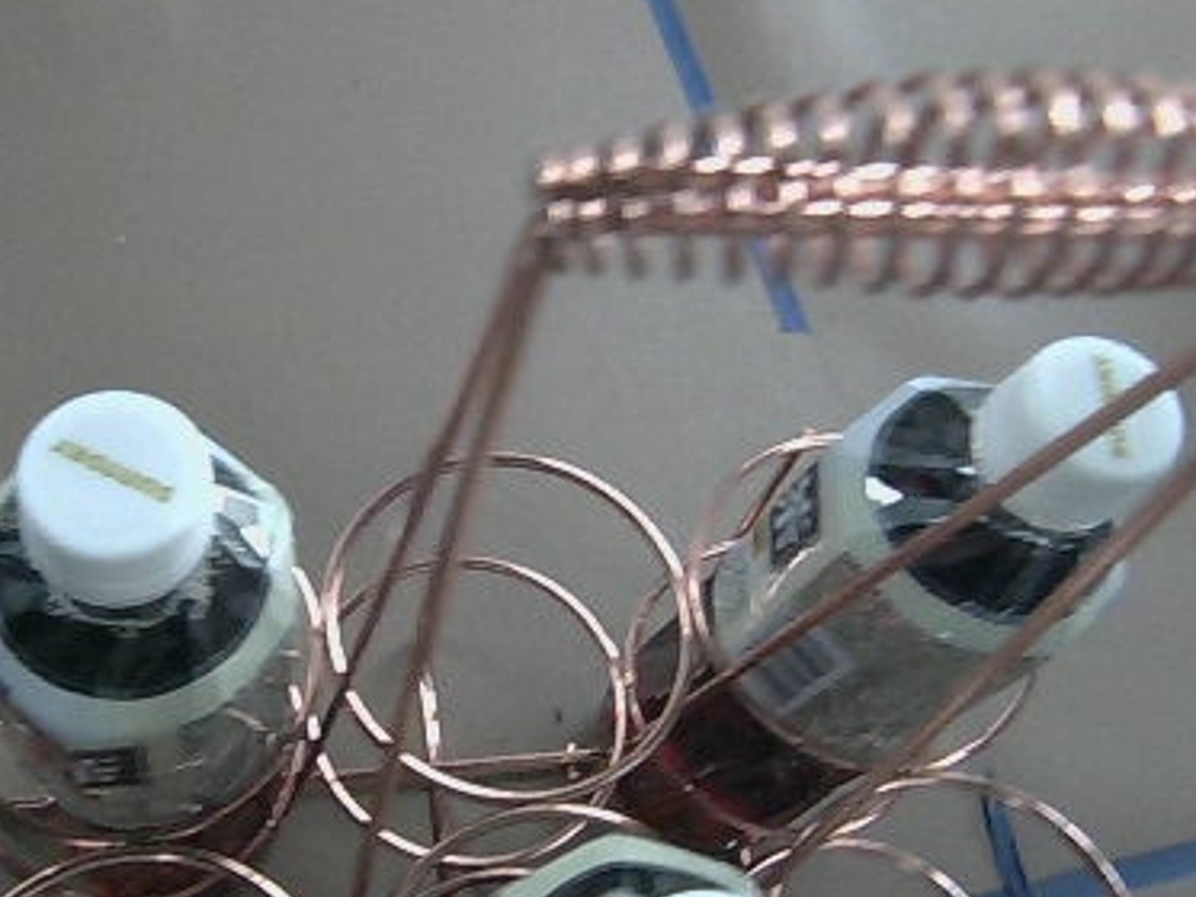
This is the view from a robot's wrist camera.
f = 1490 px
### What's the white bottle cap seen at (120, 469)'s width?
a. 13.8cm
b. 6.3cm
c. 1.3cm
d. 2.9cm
d. 2.9cm

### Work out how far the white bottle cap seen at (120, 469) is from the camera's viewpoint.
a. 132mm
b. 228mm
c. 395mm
b. 228mm

